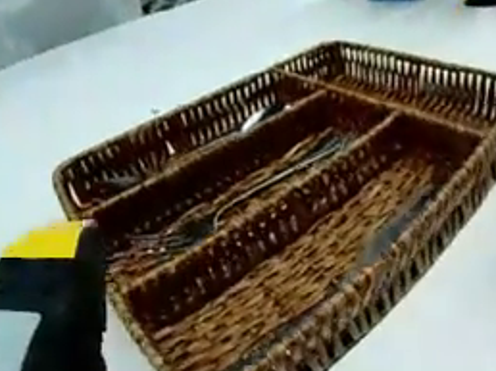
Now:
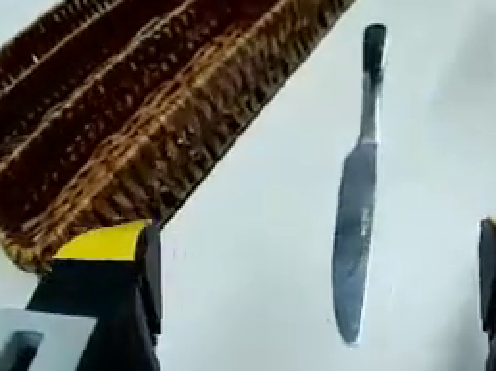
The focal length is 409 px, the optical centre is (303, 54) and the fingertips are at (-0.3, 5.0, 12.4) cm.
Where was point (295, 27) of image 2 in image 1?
[477, 181]
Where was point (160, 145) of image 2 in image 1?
[358, 295]
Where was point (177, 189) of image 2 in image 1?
[355, 330]
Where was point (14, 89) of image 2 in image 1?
[154, 184]
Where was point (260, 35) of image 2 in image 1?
[454, 191]
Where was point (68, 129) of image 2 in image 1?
[228, 248]
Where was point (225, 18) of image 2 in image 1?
[394, 154]
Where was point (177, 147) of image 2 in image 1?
[371, 296]
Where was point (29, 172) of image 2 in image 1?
[176, 281]
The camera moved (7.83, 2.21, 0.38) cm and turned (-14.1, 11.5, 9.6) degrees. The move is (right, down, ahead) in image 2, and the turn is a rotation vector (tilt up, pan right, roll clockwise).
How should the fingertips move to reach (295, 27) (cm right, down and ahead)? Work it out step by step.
Same point in image 1: (477, 181)
Lens distortion: too large to triangulate
Estimated depth ≈ 28.5 cm
Right of the camera = (x - centre x) * depth / focal length = (295 - 303) * 28.5 / 409 = -0.6 cm
Down from the camera = (y - centre y) * depth / focal length = (27 - 54) * 28.5 / 409 = -1.9 cm
From the fingertips = (right, down, depth) - fingertips = (-0.6, -1.9, 28.5) - (-0.3, 5.0, 12.4) = (-0.3, -6.9, 16.1) cm
Between the fingers? no
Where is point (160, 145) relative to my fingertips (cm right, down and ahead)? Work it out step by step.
Same point in image 1: (358, 295)
Lens distortion: too large to triangulate
Estimated depth ≈ 19.6 cm
Right of the camera ≈ -7.3 cm
Down from the camera ≈ 4.6 cm
From the fingertips = (right, down, depth) - fingertips = (-7.3, 4.6, 19.6) - (-0.3, 5.0, 12.4) = (-7.0, -0.4, 7.2) cm
Between the fingers? no
